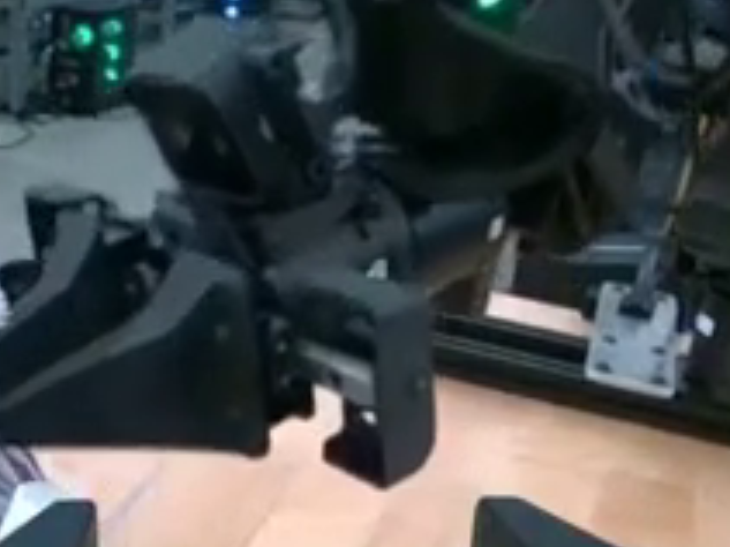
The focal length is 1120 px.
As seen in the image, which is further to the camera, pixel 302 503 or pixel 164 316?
pixel 302 503

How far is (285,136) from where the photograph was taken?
1.085 ft

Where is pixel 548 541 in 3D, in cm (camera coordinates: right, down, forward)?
(1.5, 2.2, 9.5)

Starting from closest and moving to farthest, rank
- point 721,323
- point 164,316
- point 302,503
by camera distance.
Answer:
point 164,316, point 302,503, point 721,323

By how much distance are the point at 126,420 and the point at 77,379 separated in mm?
20

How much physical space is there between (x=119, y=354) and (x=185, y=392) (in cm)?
2.3

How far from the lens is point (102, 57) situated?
15.309ft

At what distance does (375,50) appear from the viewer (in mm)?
359

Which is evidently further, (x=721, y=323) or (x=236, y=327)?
(x=721, y=323)

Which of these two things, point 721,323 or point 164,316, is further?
point 721,323

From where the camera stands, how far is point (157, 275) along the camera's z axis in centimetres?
35.2

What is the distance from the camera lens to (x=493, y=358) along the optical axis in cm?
69.6

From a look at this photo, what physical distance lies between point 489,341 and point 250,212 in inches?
16.33

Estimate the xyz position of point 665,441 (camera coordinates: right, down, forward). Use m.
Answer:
(0.165, 0.095, 0.658)

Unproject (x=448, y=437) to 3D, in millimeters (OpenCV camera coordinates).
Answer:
(43, 90, 620)

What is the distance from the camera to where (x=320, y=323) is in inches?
12.10

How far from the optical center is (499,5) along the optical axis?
36.4 centimetres

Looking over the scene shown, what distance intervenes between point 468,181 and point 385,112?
0.132 feet

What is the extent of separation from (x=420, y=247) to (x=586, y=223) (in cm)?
8.2

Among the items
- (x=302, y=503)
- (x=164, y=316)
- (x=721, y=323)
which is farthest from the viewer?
(x=721, y=323)

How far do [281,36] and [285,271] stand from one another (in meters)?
0.07

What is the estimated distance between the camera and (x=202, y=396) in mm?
315

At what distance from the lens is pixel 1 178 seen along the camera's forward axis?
366.8 cm
